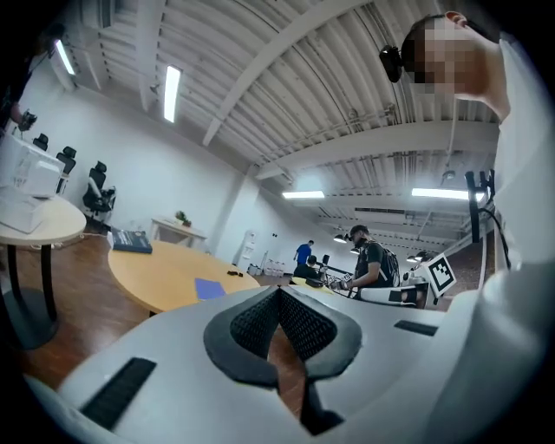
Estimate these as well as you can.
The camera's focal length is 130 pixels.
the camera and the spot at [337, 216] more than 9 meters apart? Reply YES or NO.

NO

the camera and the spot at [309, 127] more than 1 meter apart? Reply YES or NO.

YES

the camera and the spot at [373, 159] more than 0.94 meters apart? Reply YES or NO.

YES

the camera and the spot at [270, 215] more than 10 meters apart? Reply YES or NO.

NO

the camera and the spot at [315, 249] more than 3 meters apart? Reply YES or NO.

YES

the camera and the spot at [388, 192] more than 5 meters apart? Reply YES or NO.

NO

